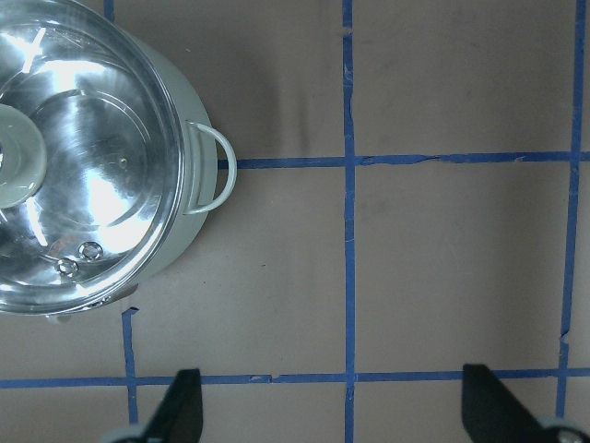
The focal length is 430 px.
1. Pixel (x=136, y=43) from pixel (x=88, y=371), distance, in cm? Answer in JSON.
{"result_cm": 35.8}
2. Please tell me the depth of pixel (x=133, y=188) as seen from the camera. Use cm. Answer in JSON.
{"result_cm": 41.2}
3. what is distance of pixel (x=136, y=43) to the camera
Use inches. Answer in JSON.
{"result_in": 12.6}
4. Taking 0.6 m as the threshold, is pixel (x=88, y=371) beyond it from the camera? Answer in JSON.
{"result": false}
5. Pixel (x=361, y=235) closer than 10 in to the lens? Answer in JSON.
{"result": false}
